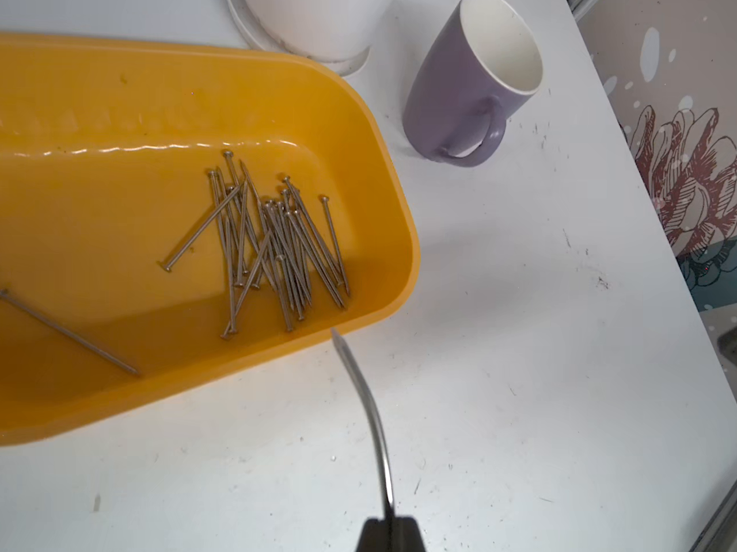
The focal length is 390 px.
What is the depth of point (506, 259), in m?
0.384
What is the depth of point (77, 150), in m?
0.221
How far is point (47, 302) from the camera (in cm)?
20.3
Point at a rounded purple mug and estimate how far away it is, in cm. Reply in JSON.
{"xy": [478, 76], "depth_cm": 27.4}
